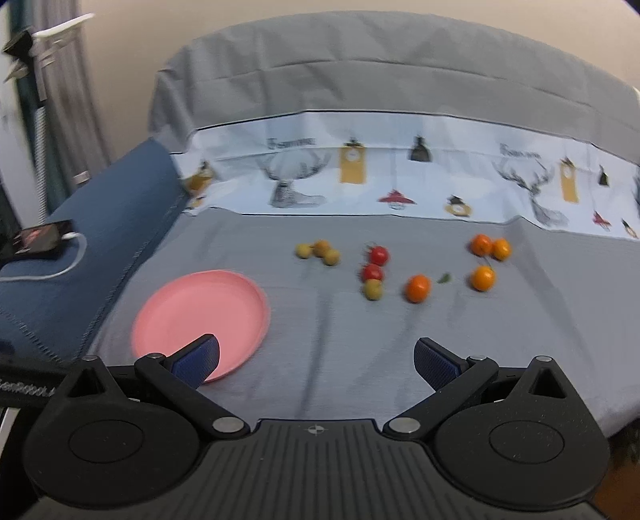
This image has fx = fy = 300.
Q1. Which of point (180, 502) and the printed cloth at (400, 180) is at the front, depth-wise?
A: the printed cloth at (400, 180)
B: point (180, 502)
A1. B

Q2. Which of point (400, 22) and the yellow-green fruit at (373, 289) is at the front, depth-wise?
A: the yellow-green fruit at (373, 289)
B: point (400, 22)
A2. A

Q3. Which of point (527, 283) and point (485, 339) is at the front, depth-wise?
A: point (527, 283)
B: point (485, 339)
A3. B

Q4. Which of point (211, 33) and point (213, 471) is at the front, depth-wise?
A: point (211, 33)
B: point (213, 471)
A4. B

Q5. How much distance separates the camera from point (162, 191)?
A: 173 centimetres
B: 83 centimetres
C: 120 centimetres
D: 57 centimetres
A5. D

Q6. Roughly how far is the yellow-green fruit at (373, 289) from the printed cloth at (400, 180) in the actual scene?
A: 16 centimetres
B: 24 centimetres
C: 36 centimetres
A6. C

